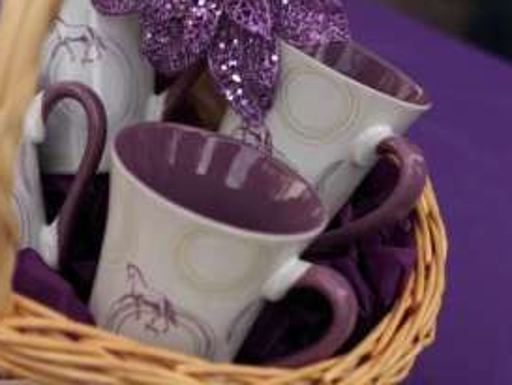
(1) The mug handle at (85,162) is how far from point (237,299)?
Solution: 0.098 meters or so.
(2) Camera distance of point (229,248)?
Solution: 0.592 meters from the camera.
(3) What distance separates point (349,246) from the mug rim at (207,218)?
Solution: It comes to 0.103 meters.
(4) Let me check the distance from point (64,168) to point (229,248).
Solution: roughly 0.147 meters
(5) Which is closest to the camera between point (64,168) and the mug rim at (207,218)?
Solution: The mug rim at (207,218) is closest.
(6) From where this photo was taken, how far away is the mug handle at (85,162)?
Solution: The mug handle at (85,162) sits about 0.664 meters away.
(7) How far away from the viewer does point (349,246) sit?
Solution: Roughly 0.665 meters.
